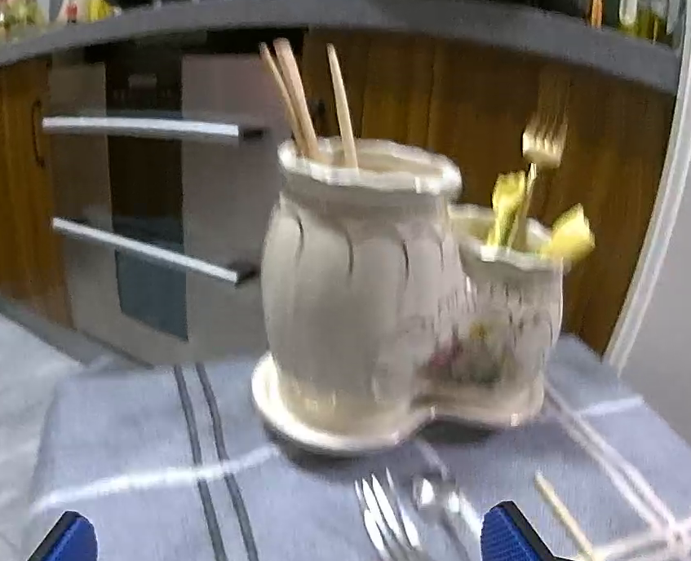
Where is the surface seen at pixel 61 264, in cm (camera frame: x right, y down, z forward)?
(-62.9, -5.8, 100.1)

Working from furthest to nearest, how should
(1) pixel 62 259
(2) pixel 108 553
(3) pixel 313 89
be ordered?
1. (1) pixel 62 259
2. (3) pixel 313 89
3. (2) pixel 108 553

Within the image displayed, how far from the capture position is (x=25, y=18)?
126.1cm

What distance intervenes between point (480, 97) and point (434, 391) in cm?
37.3

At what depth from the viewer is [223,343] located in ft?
2.70

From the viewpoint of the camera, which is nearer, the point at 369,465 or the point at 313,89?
the point at 369,465

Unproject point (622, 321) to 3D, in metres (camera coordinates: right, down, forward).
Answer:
(0.261, 0.027, 0.421)

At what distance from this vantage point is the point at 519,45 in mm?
447

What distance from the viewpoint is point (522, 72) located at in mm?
479

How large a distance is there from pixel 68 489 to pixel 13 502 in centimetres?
73.6

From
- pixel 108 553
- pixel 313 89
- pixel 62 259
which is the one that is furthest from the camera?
pixel 62 259

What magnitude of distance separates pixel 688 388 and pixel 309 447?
1.169ft

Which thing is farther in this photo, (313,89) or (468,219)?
(313,89)

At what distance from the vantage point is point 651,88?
0.41 meters

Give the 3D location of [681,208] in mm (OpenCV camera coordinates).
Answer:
(282, -74, 352)

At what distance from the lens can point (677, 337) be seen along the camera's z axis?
1.226 feet

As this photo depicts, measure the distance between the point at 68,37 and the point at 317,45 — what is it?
491 mm

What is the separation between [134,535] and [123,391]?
112mm

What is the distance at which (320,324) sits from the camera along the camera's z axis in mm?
219

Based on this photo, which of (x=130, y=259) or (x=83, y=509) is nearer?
(x=83, y=509)

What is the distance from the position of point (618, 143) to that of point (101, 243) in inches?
31.76

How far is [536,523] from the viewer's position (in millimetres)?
231

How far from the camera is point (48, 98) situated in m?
0.84
